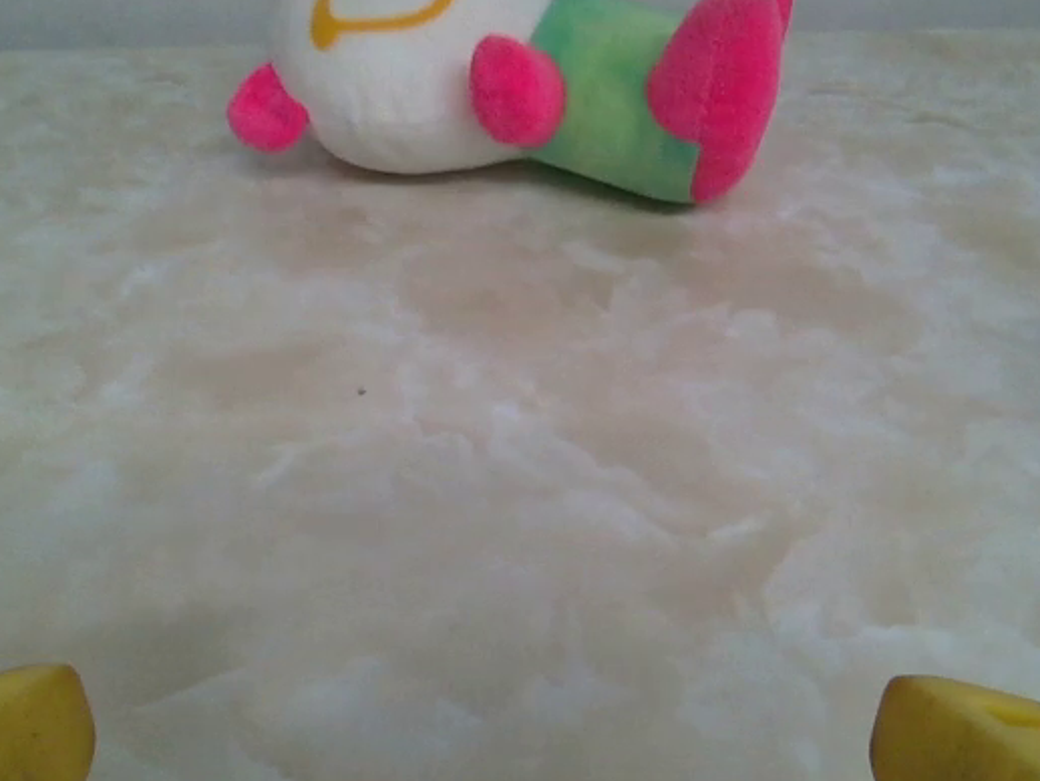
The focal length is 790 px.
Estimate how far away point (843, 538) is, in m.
0.19
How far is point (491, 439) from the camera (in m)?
0.22
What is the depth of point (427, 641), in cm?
17.4
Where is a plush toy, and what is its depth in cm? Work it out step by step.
Position in the image: (507, 55)
Edge pixels: (272, 57), (779, 75)
Span in the image = √((779 - 272)² + (75 - 57)²) = 507 px
Real span ≈ 17.1 cm
Distance from the camera = focal length × real span / span in the image = 790 × 17.1 / 507 = 26.6 cm
